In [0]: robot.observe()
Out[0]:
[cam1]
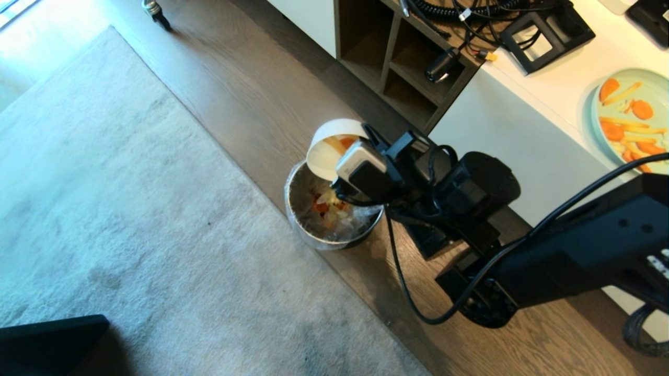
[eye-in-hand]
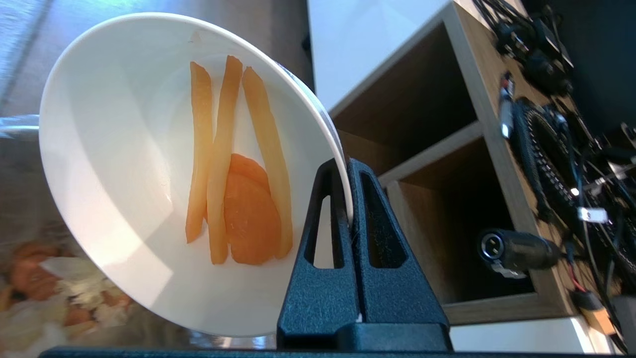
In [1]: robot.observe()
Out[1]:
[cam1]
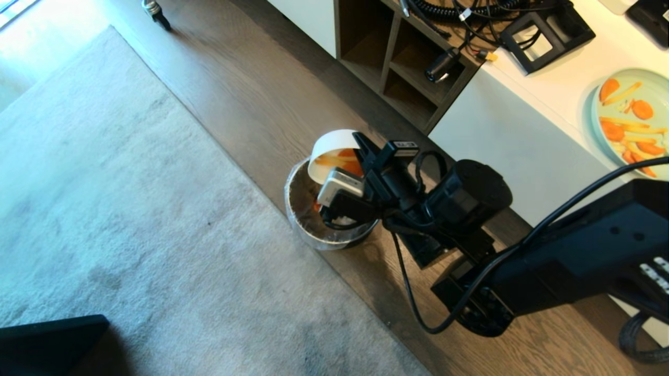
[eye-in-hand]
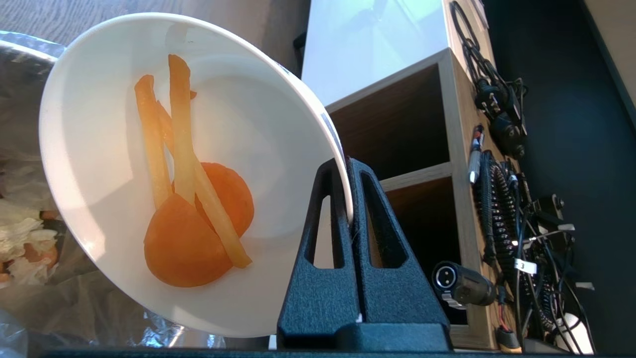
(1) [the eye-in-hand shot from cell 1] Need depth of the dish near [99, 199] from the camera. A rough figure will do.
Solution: About 132 mm
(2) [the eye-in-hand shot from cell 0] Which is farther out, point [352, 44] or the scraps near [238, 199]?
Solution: Point [352, 44]
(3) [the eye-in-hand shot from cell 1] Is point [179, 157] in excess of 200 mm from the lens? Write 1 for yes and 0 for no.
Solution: 0
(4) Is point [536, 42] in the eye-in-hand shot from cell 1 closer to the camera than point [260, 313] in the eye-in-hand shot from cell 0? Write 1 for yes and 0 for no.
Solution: 0
